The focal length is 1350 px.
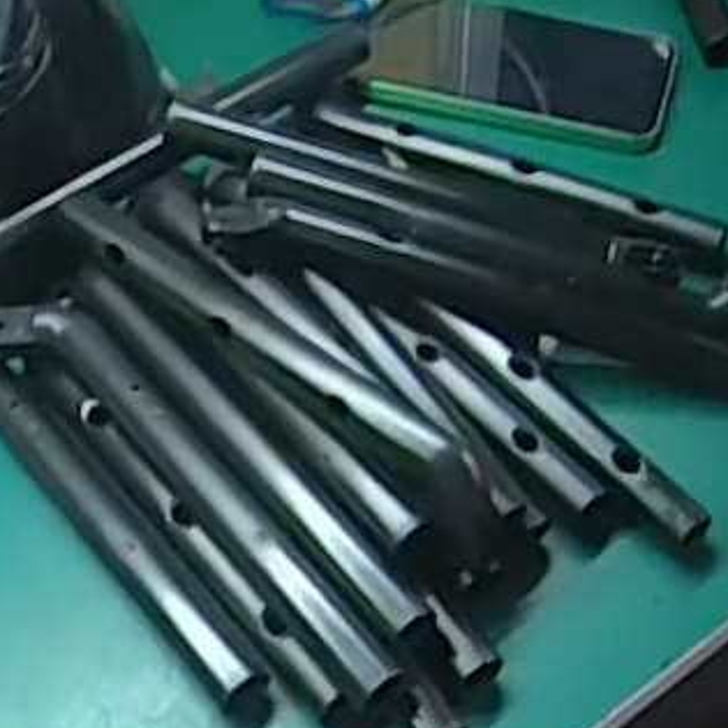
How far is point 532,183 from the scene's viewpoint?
2.181 feet

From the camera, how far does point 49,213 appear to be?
0.606 metres

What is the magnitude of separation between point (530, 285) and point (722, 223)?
110mm

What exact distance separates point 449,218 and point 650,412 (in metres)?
0.128

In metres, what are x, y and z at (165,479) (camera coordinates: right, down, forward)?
(-0.081, 0.047, 0.559)

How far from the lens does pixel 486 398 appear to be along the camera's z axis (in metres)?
0.582

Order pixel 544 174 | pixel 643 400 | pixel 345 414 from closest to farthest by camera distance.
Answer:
pixel 345 414 < pixel 643 400 < pixel 544 174

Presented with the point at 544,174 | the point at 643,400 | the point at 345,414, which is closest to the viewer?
the point at 345,414

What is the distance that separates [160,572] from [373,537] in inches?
3.47

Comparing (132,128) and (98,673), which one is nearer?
(98,673)

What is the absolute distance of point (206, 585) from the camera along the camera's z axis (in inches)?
21.10

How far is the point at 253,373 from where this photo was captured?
562 millimetres

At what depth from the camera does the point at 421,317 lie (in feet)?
1.989

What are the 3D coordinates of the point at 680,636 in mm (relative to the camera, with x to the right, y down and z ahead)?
(127, 110, 535)

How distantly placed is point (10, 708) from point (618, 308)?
12.05 inches

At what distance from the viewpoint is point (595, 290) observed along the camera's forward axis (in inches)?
24.00

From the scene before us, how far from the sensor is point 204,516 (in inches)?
21.51

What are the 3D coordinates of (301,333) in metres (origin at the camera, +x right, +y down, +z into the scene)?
(-0.026, -0.012, 0.569)

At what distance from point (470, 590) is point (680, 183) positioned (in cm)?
26.6

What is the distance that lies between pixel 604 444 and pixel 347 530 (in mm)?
118

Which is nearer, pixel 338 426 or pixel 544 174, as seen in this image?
pixel 338 426

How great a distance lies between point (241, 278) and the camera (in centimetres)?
58.8

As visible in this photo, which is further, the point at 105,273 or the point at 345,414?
the point at 105,273
